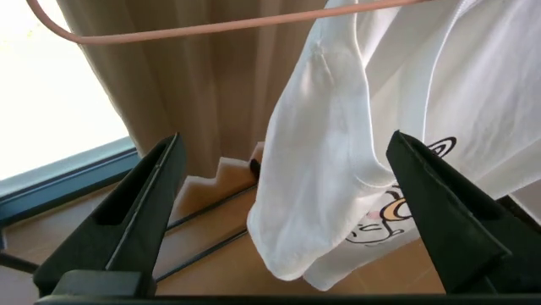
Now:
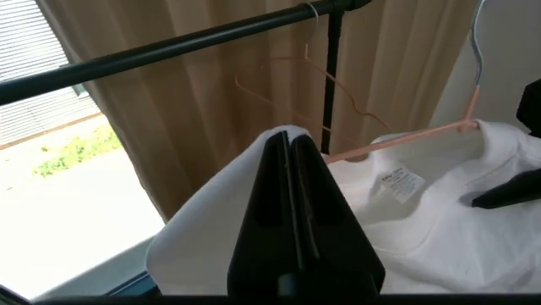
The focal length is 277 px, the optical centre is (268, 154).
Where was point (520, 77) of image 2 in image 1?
out of view
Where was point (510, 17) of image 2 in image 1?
out of view
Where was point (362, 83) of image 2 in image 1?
out of view
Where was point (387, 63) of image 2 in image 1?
out of view
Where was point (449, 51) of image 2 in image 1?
out of view
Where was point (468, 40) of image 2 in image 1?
out of view
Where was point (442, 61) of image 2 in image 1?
out of view
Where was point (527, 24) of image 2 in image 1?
out of view
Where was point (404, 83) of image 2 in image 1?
out of view
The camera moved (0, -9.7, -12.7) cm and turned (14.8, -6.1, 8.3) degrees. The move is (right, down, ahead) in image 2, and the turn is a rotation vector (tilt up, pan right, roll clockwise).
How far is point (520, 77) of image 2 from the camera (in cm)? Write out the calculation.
Match in image 1: out of view, so can't triangulate
Depth by eye ≈ 81.3 cm
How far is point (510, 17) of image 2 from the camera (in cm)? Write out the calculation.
Match in image 1: out of view, so can't triangulate
Depth by eye ≈ 77.0 cm
